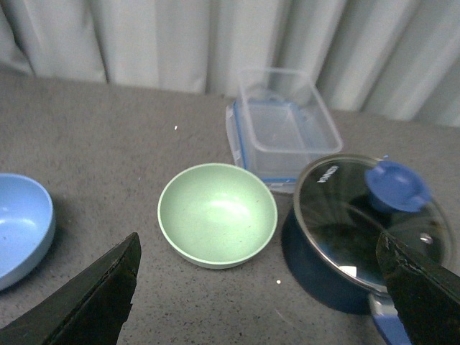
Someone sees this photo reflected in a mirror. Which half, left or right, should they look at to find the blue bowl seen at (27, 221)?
right
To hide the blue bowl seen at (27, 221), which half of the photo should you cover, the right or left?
left
